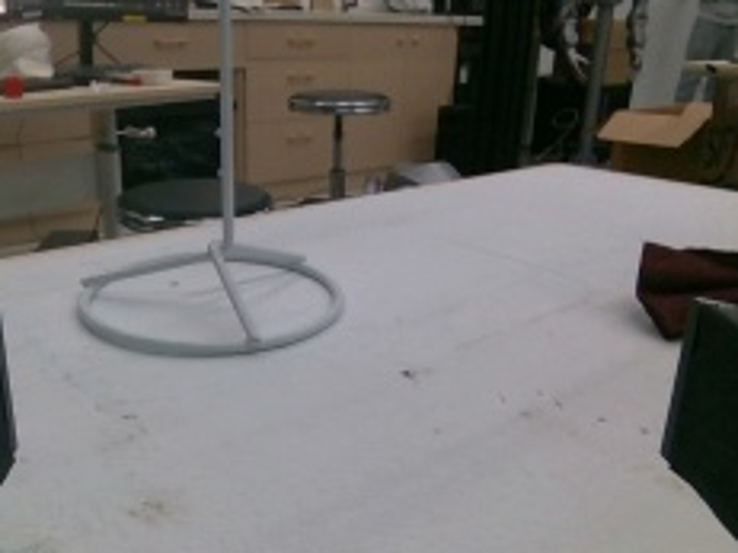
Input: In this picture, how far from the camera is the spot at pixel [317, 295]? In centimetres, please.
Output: around 37 centimetres
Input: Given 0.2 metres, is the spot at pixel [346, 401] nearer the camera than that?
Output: no
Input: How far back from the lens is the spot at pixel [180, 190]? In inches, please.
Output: around 56 inches
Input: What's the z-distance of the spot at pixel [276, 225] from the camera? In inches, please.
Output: around 20 inches
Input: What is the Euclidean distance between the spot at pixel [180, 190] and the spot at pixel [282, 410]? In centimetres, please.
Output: around 125 centimetres
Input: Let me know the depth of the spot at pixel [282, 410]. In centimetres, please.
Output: around 26 centimetres
